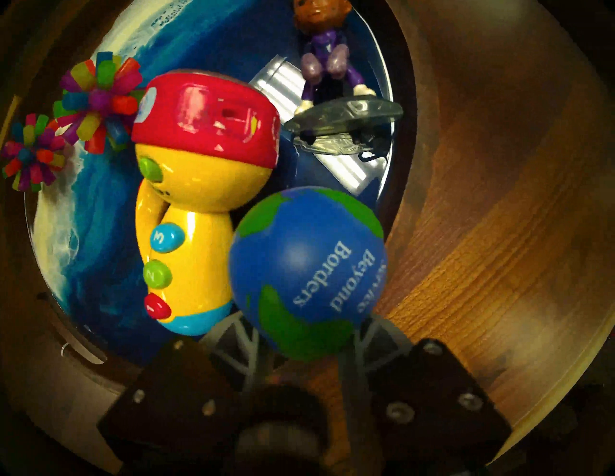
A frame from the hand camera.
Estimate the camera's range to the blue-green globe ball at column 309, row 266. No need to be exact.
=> 3 in.
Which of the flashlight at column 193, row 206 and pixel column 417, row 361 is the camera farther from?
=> The flashlight at column 193, row 206.
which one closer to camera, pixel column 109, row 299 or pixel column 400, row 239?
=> Pixel column 400, row 239.
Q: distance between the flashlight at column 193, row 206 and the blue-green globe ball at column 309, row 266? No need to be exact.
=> 3 in.
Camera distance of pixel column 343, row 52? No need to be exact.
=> 5 in.
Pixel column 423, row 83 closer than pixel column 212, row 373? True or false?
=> False.
